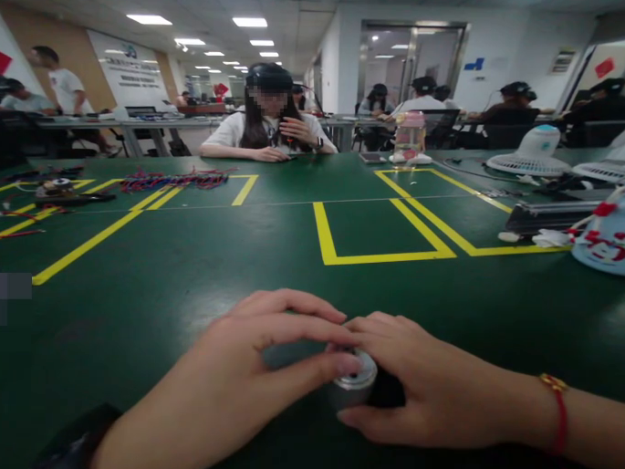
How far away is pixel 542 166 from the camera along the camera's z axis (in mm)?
772

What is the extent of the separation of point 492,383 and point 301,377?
0.13 metres

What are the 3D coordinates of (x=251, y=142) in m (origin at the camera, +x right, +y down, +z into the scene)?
(-0.260, -0.526, 1.174)

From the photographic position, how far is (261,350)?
0.543ft

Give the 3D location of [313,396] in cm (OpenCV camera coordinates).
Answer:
(0.2, 16.3, 23.4)

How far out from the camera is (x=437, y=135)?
7.736 ft

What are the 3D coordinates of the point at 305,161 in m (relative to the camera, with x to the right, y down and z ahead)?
(-0.029, -0.381, 1.066)

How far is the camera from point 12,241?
1.662 feet

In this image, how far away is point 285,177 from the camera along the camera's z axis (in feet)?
3.33

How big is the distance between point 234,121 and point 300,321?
1.30m

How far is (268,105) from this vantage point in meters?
1.14

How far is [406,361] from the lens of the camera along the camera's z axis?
0.20 m

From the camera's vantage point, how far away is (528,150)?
30.08 inches

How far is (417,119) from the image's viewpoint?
2.450 ft
